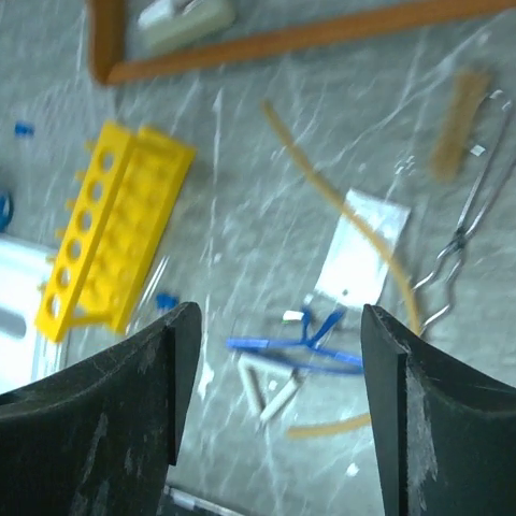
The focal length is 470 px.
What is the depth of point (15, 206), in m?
0.645
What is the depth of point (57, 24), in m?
0.610
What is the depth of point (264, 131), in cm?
46.7
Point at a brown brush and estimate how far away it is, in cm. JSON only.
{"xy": [472, 81], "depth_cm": 37.7}
